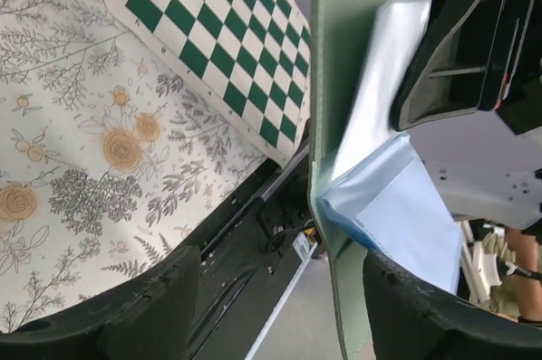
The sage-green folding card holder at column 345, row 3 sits 0.09 meters from the gripper's fingertips.
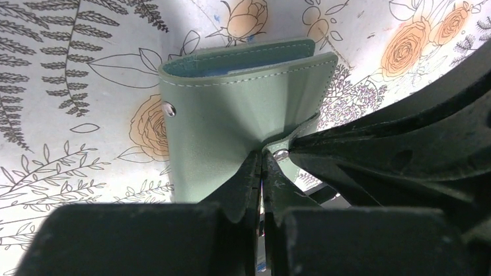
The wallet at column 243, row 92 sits 0.05 meters from the gripper's fingertips.
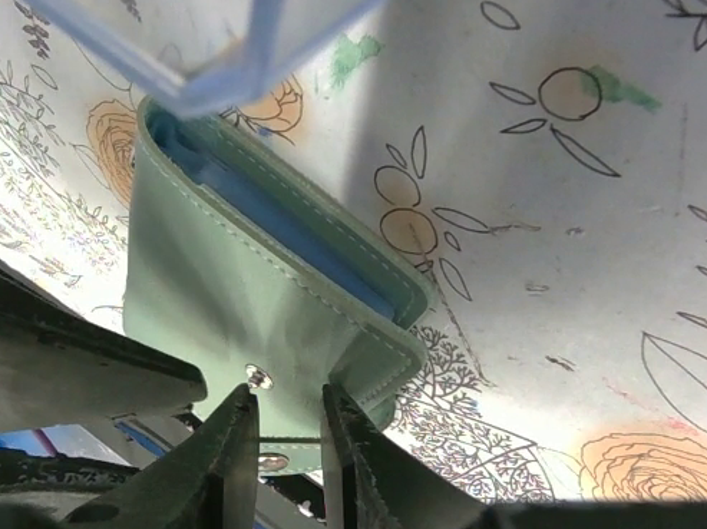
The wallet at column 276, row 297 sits 0.03 meters from the gripper's fingertips.
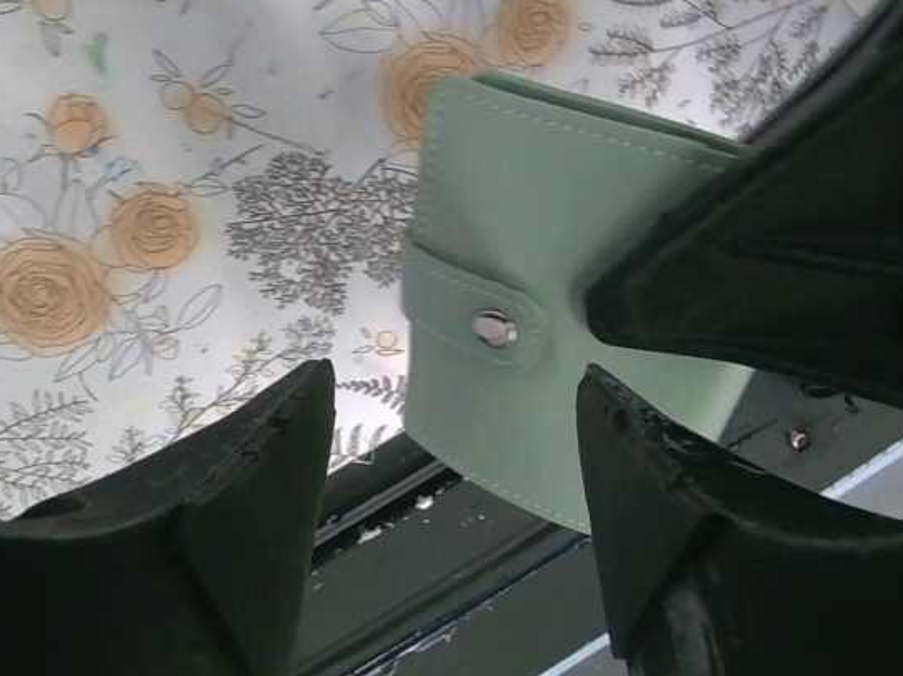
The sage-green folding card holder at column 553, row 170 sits 0.05 meters from the gripper's fingertips.
